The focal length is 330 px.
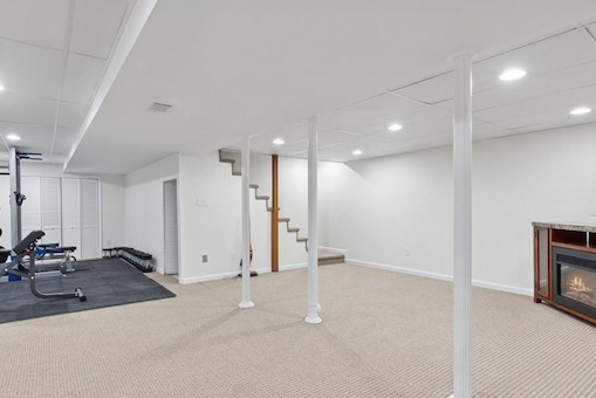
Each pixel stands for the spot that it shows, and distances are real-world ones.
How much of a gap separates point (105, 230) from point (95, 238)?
1.05 ft

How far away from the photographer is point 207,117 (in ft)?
11.3

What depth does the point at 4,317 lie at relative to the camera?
11.6ft

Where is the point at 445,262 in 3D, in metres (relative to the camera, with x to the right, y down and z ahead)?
(2.50, 1.10, 5.86)

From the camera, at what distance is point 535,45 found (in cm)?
232

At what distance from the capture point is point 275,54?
209cm

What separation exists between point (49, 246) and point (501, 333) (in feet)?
24.3

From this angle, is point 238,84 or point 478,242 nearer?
point 238,84

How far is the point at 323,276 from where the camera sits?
5.95 meters

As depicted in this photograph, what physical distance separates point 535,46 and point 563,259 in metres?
2.85

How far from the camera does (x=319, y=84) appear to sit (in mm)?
2662

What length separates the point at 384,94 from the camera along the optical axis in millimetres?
3165

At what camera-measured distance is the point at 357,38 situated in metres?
1.95

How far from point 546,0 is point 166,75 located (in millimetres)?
2204

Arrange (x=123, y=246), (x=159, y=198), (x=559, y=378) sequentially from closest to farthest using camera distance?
(x=559, y=378), (x=159, y=198), (x=123, y=246)

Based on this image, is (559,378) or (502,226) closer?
(559,378)

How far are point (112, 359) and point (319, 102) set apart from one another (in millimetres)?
2867

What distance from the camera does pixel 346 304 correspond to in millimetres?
4286

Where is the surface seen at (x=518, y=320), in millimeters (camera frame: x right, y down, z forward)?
(2427, 1351, 3848)

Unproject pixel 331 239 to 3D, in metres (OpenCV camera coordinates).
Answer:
(0.77, 0.95, 7.81)

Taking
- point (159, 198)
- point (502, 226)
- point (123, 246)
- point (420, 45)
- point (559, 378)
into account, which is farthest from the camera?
point (123, 246)

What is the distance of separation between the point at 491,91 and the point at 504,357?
2330mm

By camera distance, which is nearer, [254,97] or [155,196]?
[254,97]
